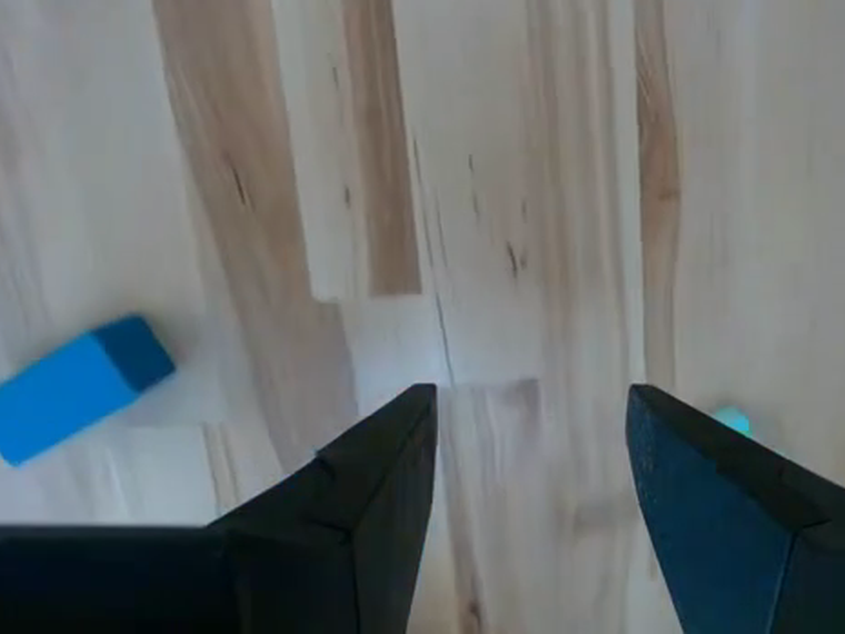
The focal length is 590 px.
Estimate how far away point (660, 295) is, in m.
0.232
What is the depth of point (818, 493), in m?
0.068
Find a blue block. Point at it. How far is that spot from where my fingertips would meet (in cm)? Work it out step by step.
Where the fingertips would meet: pixel (542, 416), depth ≈ 11.0 cm
Blue block: pixel (69, 389), depth ≈ 20.9 cm
Ahead = object depth − fingertip depth = 20.9 − 11.0 = 9.9 cm
Right of the fingertips ≈ -16.0 cm
Down from the fingertips ≈ 0.8 cm
Total distance = √(ahead² + right² + down²) = √(9.9² + (-16.0)² + 0.8²) = 18.8 cm
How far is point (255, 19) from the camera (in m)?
0.209
